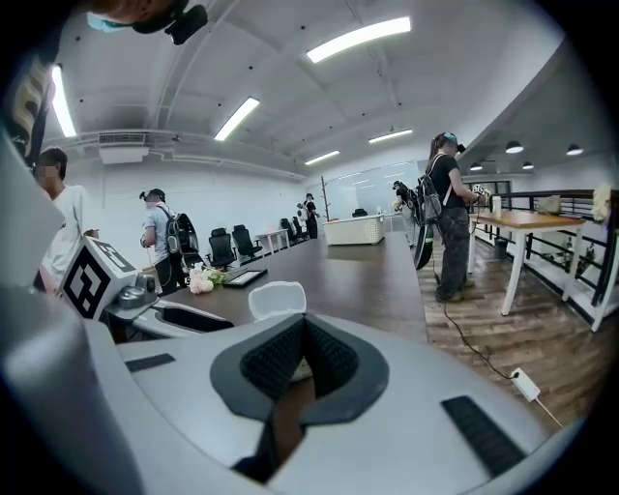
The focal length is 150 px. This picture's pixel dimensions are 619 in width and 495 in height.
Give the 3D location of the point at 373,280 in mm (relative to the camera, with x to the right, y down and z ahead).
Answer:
(173, 97, 360)

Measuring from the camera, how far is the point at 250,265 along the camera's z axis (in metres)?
0.769

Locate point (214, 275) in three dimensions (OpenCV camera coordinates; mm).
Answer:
(-374, 124, 518)

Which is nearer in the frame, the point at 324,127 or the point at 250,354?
the point at 250,354

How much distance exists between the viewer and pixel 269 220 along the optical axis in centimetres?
465.5

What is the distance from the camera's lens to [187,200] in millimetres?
2779

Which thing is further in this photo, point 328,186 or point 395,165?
point 328,186

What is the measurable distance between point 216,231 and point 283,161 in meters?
3.499

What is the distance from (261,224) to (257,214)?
0.351m

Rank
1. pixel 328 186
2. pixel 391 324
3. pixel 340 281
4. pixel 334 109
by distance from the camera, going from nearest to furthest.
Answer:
pixel 391 324, pixel 340 281, pixel 334 109, pixel 328 186

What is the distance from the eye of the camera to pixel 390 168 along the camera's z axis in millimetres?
4050

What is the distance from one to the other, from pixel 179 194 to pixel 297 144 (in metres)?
3.892

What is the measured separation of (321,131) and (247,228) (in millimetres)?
3749

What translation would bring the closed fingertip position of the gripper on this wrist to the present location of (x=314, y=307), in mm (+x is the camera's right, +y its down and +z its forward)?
(21, 83, 189)

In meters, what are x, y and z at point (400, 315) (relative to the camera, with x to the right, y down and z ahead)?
(0.160, 0.124, 0.213)

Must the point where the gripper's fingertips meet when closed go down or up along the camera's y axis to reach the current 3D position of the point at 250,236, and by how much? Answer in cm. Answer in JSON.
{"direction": "up", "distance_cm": 27.7}

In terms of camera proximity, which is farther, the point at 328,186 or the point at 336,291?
the point at 328,186

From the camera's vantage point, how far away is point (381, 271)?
0.404m

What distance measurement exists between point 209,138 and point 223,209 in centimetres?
176.9

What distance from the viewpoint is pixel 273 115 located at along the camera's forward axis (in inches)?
115.50

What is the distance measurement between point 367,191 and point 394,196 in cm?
90.9

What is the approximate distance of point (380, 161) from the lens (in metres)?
4.171

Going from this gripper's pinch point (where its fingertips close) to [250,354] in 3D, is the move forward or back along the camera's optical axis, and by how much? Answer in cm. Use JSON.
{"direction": "back", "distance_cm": 5.0}

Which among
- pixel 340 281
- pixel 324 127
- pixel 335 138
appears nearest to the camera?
pixel 340 281

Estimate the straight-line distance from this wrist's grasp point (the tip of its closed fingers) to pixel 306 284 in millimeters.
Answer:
317

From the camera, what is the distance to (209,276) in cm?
49.8

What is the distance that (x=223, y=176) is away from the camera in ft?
11.514
